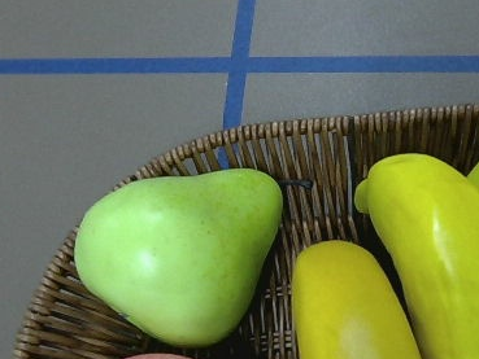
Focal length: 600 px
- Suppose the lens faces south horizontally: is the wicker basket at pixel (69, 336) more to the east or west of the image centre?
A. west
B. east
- B.
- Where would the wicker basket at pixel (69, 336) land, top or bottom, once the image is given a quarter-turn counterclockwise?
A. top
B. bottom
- B.
